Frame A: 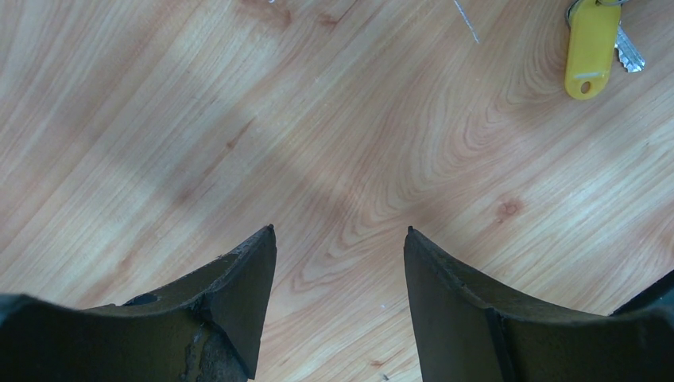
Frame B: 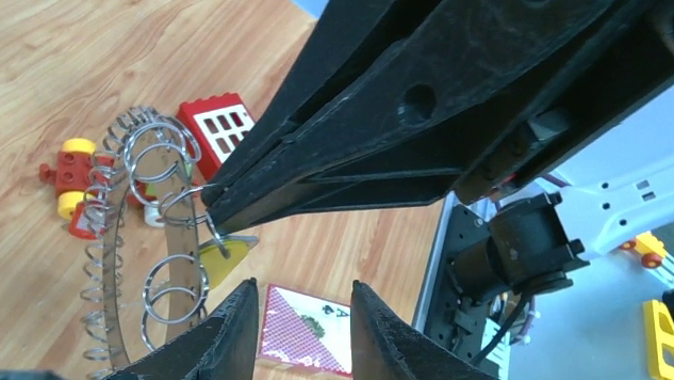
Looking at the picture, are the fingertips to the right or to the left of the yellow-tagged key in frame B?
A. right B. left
A
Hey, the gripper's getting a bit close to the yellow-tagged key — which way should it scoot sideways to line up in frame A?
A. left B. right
B
